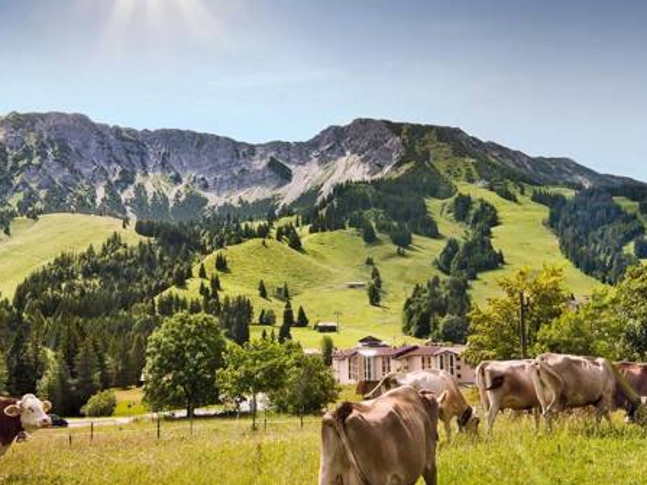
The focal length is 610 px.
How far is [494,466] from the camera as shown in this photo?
14.1 metres

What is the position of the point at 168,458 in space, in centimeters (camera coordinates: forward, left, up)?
(1742, 453, -632)

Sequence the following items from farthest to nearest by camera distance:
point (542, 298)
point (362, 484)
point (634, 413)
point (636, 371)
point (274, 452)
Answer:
point (542, 298)
point (636, 371)
point (634, 413)
point (274, 452)
point (362, 484)

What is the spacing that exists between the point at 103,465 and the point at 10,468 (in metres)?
2.45

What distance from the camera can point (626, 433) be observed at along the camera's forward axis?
18378 millimetres

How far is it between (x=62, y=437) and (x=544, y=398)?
33.7m

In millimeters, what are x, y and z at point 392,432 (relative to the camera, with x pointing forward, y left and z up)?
(10353, -1169, -3218)

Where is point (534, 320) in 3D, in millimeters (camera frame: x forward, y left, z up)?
(62266, -20938, -7845)

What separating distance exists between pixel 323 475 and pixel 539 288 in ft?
183

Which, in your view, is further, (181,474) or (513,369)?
(513,369)

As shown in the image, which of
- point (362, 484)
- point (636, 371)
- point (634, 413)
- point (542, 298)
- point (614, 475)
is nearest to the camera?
point (362, 484)

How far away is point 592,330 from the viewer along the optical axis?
6281cm

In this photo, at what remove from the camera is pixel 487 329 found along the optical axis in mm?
62033

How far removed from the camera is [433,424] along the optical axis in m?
12.1

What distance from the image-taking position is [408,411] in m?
11.2

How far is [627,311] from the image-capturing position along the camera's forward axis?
2606 inches

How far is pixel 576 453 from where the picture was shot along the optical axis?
15403 millimetres

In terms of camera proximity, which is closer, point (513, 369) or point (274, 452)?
point (274, 452)

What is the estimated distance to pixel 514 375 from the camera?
21.5m

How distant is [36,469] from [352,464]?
34.1 feet

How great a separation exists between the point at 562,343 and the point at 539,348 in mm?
2025

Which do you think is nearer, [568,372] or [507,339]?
[568,372]

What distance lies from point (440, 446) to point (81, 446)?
17.1m
